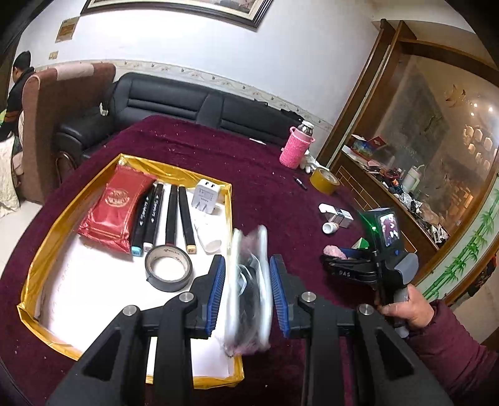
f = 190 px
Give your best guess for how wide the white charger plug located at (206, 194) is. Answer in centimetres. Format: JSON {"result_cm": 4.2}
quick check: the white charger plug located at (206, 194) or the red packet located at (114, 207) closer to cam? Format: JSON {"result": "red packet"}
